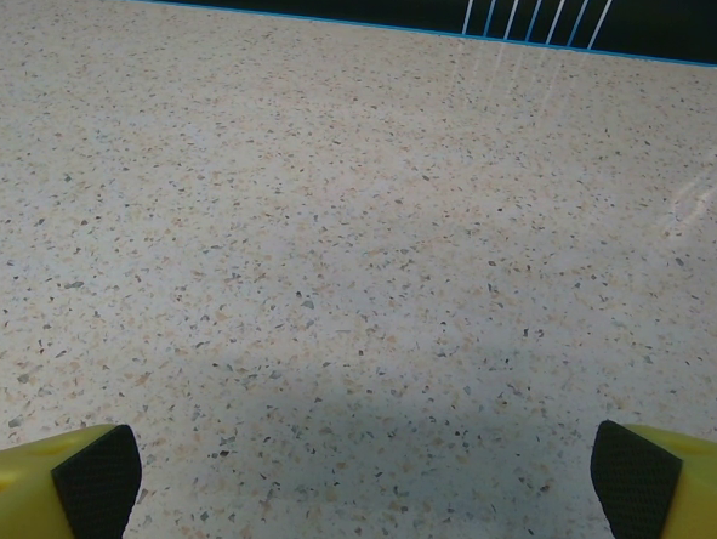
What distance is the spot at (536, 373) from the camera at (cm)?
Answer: 19.3 cm.
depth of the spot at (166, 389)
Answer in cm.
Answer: 17.7 cm.
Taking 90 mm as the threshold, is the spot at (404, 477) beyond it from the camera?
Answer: Yes.
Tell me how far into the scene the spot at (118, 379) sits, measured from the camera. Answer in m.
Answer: 0.178 m.
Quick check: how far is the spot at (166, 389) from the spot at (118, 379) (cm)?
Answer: 1.9 cm.
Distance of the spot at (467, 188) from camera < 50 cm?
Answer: Yes.
